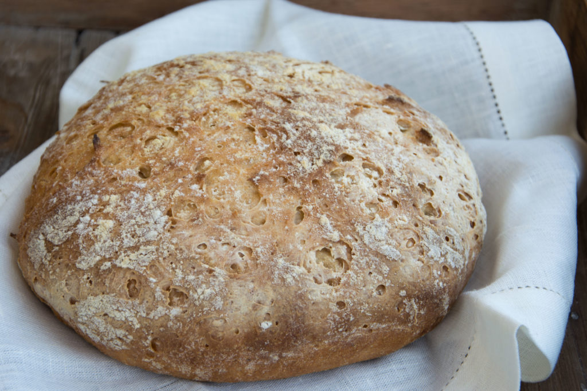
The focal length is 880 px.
the round bread loaf at pixel (x=250, y=218) estimated length: 240 millimetres
the round bread loaf at pixel (x=250, y=218) z distance from camera: 451 millimetres
